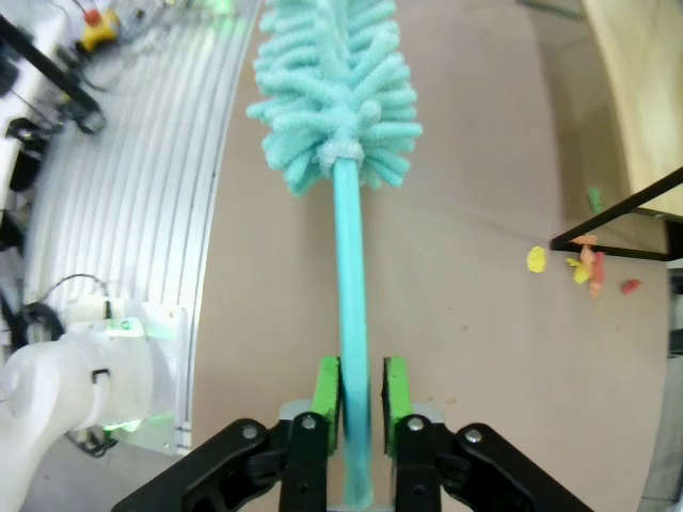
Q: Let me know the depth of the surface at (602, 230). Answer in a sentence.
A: The surface at (602, 230) has a depth from the camera of 0.349 m.
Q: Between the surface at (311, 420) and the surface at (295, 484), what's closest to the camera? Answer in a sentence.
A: Of the surface at (311, 420) and the surface at (295, 484), the camera is closer to the surface at (295, 484).
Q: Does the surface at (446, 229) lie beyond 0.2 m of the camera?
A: Yes.
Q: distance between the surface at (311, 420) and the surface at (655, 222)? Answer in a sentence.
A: In the real scene, the surface at (311, 420) and the surface at (655, 222) are separated by 0.447 m, point to point.
